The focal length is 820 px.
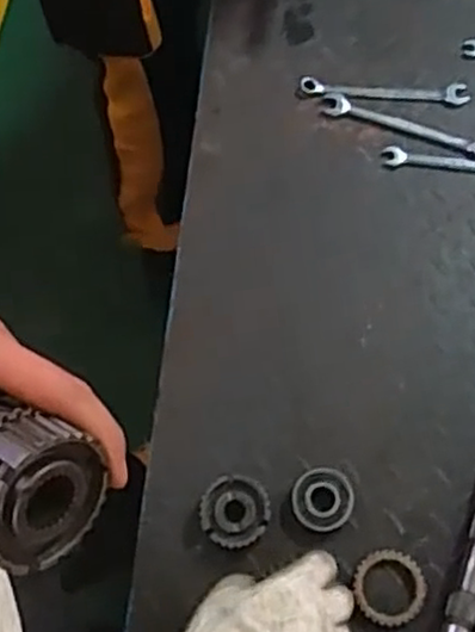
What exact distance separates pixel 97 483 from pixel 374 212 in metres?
0.507

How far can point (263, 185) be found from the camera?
0.806m

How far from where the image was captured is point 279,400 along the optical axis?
723mm

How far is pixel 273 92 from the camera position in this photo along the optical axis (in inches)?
33.19

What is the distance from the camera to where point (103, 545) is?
1.046 m

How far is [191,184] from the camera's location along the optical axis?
2.662 ft

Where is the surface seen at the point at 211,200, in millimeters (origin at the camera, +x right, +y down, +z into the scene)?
(-24, -114, 803)

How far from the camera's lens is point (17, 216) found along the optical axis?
1655 millimetres

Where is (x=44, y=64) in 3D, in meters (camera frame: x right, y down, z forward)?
(-0.370, -0.488, 1.584)

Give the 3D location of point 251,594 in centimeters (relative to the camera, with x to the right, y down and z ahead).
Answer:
(1.0, 18.8, 56.4)

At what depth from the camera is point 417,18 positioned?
86.9cm

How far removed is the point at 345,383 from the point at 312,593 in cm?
20.6

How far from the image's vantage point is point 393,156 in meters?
0.802

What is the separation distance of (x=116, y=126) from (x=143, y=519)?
2.146 feet

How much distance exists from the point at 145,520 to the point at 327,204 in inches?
13.34

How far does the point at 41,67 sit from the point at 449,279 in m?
1.114

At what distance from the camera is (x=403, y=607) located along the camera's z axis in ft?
2.143

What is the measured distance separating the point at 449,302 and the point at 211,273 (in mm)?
224
